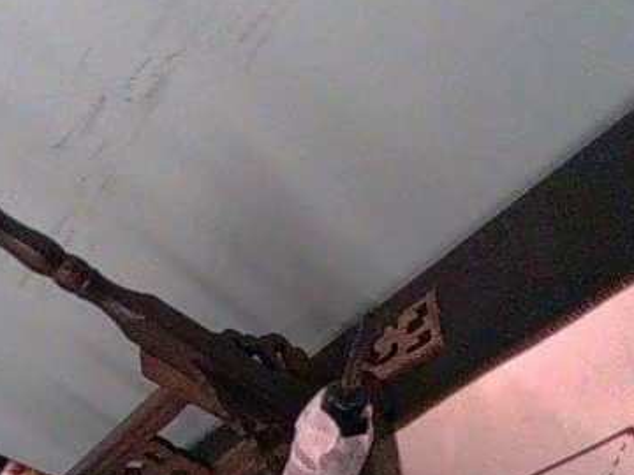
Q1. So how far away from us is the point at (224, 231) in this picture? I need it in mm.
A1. That's 365 millimetres.

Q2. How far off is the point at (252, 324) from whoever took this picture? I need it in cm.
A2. Approximately 40.6 centimetres.

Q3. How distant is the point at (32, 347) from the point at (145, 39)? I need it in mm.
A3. I get 216 millimetres.

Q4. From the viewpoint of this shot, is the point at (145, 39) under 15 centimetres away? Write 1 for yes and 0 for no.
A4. 0

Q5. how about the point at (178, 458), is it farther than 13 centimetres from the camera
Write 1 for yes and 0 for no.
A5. 1

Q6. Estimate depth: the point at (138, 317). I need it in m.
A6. Estimated at 0.240 metres.

